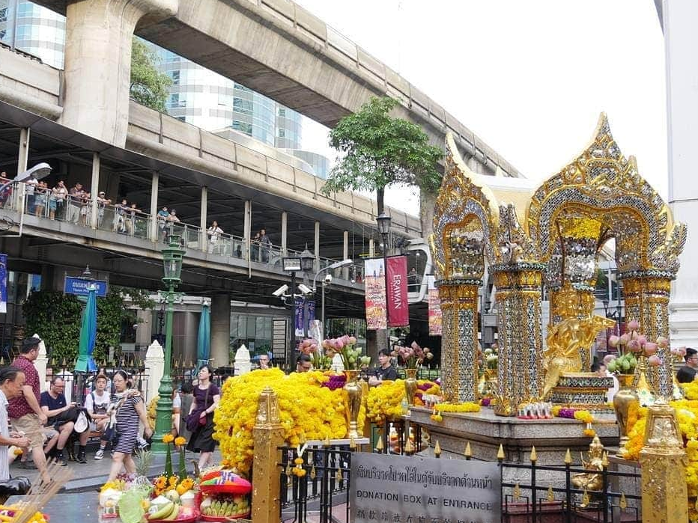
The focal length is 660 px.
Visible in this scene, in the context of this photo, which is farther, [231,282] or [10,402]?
[231,282]

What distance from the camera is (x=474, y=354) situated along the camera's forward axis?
33.8ft

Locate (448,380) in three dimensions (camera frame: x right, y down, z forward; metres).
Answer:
(1.54, 1.85, 10.32)

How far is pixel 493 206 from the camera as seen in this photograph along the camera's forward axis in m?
8.66

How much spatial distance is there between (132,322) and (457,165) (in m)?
38.5

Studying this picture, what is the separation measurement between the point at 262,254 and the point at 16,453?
22.4 metres

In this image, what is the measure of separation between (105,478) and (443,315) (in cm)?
690

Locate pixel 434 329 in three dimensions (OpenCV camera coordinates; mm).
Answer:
(2947, 2343, 22805)

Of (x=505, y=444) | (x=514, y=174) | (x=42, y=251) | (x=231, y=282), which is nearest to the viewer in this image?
(x=505, y=444)

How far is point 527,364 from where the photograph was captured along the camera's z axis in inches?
326

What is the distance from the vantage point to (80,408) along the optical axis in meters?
14.0

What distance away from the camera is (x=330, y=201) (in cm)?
3852

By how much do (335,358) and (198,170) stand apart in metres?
12.9

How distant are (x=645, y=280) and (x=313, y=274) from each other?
23.3 metres

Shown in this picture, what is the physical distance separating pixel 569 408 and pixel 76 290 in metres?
20.8

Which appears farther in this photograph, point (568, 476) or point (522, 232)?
point (522, 232)

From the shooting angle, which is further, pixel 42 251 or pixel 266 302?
pixel 266 302

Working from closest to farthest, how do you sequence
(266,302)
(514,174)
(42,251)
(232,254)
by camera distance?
(42,251)
(232,254)
(266,302)
(514,174)

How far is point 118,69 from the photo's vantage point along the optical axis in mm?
25481

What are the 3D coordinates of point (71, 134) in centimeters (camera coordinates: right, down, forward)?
(-975, -447, 2314)

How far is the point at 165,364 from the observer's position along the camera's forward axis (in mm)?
13798

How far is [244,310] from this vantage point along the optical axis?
199ft

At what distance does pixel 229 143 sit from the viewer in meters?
32.7
